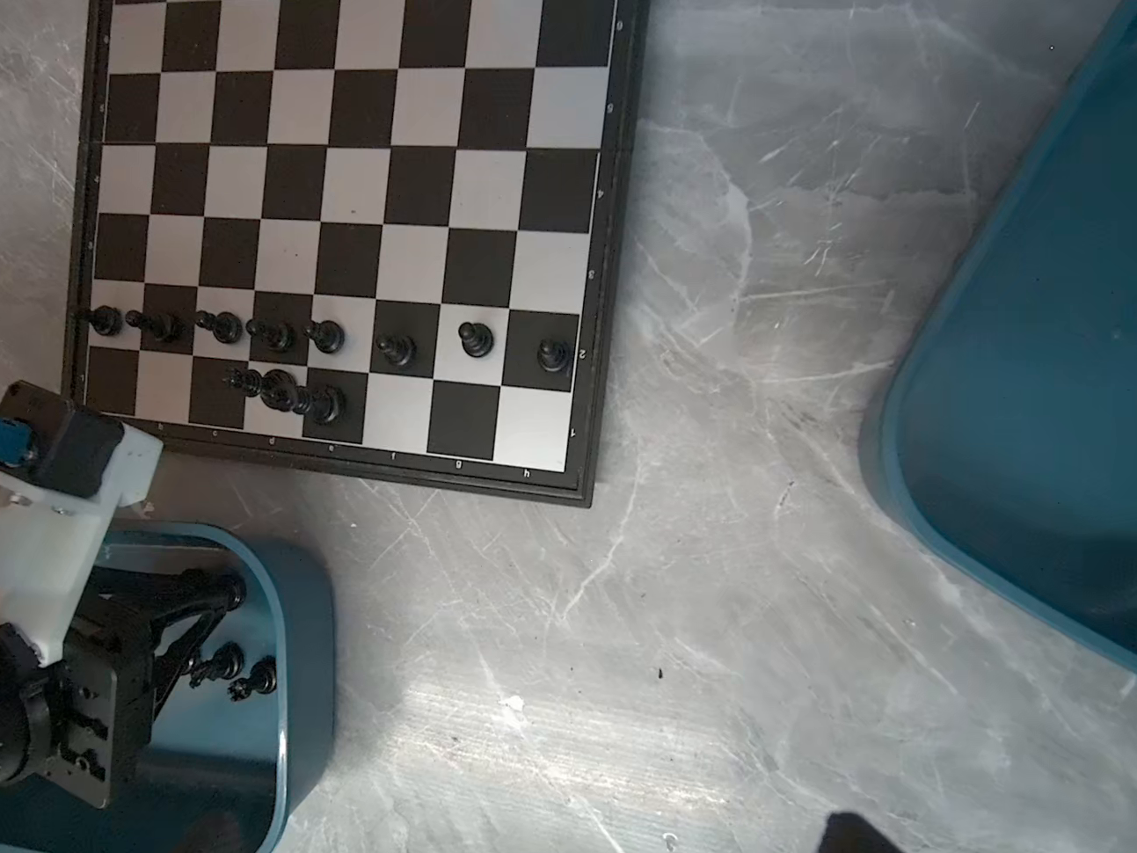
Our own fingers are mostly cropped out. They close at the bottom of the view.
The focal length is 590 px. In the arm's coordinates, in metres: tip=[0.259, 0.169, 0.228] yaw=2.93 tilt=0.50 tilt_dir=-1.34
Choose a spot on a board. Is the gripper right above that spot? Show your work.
Board: pixel (363, 161)
Spot straight below the gripper: (619, 603)
Error right in the image ≈ -0.129 m
Error up in the image ≈ 0.214 m
Image right, in the arm's axes = (cos(yaw), sin(yaw)) = (cos(2.93), sin(2.93)) = (-0.978, 0.210)
Image up, in the arm's axes = (-sin(yaw), cos(yaw)) = (-0.210, -0.978)
Move = error right × image right + error up × image up = -0.129 × (-0.978, 0.210) + 0.214 × (-0.210, -0.978) = (0.081, -0.236) m
New position = tip + move = (0.259, 0.169) + (0.081, -0.236) = (0.340, -0.067) m
Distance to move = √(0.081² + (-0.236)²) = 0.250 m
Lined up (within 0.02 m)? 0.250 ≥ 0.02, so no
